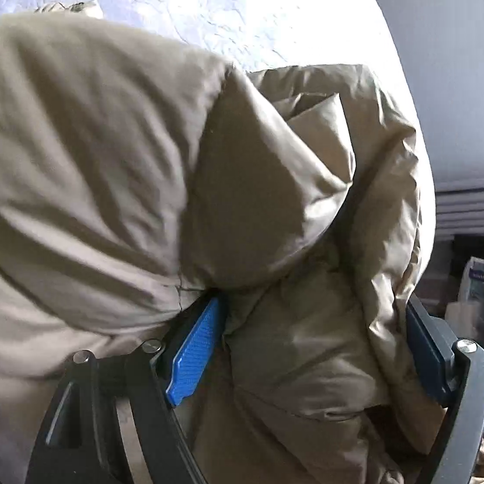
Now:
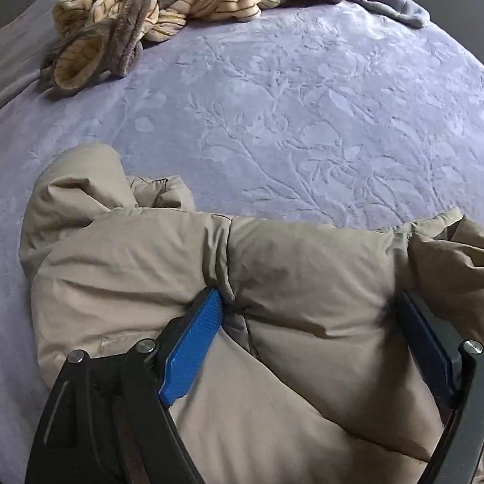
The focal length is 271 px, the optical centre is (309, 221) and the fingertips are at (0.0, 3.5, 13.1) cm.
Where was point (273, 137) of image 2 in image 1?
[192, 10]
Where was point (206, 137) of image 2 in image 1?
out of view
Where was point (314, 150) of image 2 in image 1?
[221, 28]
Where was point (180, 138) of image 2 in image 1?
out of view
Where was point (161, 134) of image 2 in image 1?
out of view
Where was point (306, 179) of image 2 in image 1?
[208, 47]
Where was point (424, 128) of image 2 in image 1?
[313, 43]
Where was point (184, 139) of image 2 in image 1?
out of view
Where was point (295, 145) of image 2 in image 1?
[207, 20]
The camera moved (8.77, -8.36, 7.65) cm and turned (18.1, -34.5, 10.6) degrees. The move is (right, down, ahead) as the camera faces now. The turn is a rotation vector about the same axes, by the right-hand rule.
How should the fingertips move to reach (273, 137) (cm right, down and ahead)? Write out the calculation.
Same point in image 1: (192, 10)
Lens distortion: too large to triangulate
Depth ~ 23.8 cm
Right of the camera ~ -3.3 cm
Down from the camera ~ -7.7 cm
Offset = (right, down, depth) - fingertips = (-3.3, -7.7, 23.8) - (0.0, 3.5, 13.1) = (-3.3, -11.2, 10.7) cm
Between the fingers? no
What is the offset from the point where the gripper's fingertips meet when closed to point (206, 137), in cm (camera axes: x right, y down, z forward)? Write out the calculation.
Same point in image 1: out of view, so can't triangulate
Depth ~ 22.6 cm
Right of the camera ~ -9.4 cm
Down from the camera ~ -7.6 cm
Offset = (right, down, depth) - fingertips = (-9.4, -7.6, 22.6) - (0.0, 3.5, 13.1) = (-9.4, -11.1, 9.5) cm
Between the fingers? no
